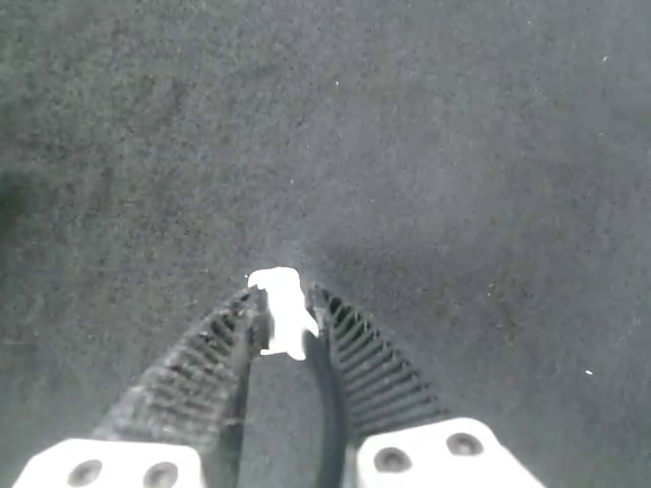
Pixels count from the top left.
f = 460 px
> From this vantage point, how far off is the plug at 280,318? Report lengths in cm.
12 cm
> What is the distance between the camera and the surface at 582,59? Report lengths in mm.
188 mm
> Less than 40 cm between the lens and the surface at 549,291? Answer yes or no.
yes
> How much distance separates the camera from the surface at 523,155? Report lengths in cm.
18 cm
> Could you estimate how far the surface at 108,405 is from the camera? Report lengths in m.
0.16 m
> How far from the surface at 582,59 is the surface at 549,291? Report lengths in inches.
4 in
